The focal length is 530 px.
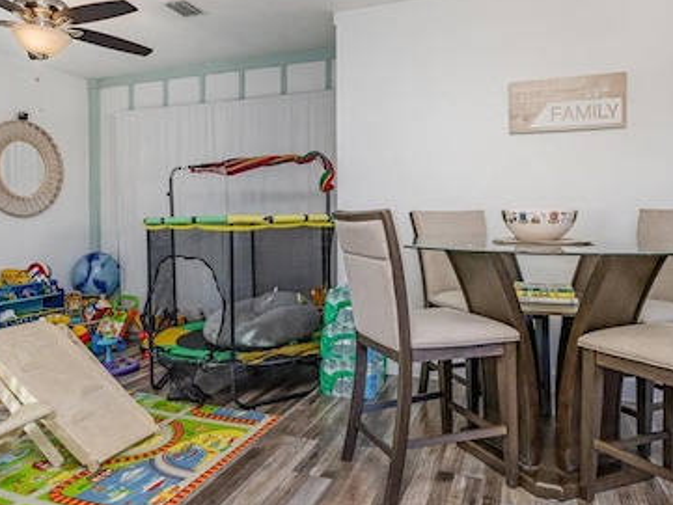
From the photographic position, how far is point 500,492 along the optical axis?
209 cm

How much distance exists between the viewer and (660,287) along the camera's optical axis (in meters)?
2.76

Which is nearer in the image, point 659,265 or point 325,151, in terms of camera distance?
point 659,265

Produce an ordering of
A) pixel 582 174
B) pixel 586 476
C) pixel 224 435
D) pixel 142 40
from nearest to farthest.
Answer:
1. pixel 586 476
2. pixel 224 435
3. pixel 582 174
4. pixel 142 40

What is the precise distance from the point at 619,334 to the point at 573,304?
345 millimetres

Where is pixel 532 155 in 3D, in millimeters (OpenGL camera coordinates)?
(1171, 594, -3215)

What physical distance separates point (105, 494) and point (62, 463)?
1.24 feet

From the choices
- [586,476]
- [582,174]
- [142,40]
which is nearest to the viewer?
[586,476]

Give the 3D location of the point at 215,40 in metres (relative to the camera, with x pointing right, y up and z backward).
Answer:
(-0.97, 1.68, -4.00)

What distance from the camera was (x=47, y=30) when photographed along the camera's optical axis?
2.55 metres

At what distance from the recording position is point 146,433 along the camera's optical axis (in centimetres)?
247

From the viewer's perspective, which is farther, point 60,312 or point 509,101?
point 60,312

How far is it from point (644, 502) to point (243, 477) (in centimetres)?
150

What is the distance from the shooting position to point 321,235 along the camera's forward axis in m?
3.65

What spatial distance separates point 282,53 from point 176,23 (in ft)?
3.32

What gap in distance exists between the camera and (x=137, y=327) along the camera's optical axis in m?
4.48

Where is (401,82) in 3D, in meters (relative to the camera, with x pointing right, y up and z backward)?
(0.42, 1.13, -3.44)

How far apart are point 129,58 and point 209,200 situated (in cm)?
141

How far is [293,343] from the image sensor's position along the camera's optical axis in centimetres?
331

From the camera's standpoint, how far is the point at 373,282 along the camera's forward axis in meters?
2.01

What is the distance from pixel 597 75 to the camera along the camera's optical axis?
3.06 m

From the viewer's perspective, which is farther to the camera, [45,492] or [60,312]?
[60,312]

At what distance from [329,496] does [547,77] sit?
8.51 feet
